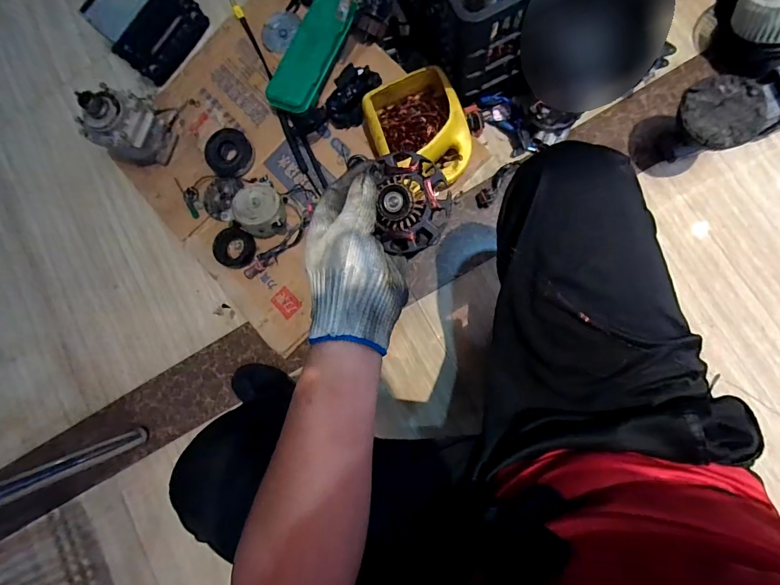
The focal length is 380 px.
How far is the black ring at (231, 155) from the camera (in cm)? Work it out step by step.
Opposite edges: (228, 127), (228, 178)
True span ≈ 12.1 cm
Span in the image = 178 − 127 = 51 px
Depth = focal length × true span / span in the image = 380 × 12.1 / 51 = 90.2 cm
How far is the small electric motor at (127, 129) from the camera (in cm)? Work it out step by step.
Opposite edges: (77, 102), (178, 136)
True span ≈ 25.5 cm
Span in the image = √((178 − 77)² + (136 − 102)²) = 107 px
Depth = focal length × true span / span in the image = 380 × 25.5 / 107 = 90.6 cm
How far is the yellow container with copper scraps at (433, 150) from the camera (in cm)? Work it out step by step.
Opposite edges: (403, 77), (451, 186)
True span ≈ 25.1 cm
Span in the image = √((451 − 403)² + (186 − 77)²) = 119 px
Depth = focal length × true span / span in the image = 380 × 25.1 / 119 = 80.2 cm
